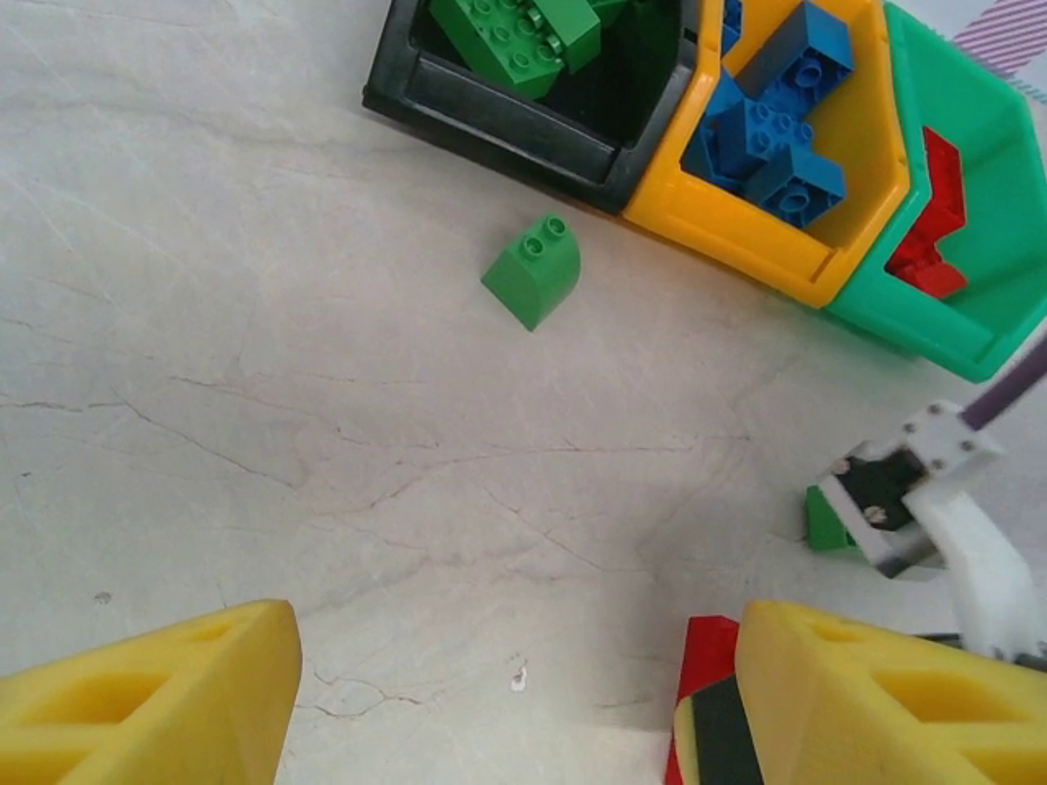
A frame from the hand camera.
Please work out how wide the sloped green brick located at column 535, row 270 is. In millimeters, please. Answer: around 41 mm
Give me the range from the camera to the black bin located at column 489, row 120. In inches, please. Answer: around 10.3 in
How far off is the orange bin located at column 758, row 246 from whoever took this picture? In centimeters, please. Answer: around 30.5 cm
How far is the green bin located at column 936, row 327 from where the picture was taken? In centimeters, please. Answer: around 34.3 cm
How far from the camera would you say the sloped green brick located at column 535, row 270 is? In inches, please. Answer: around 10.2 in
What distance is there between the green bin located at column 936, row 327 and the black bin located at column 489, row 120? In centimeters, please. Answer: around 26.2 cm
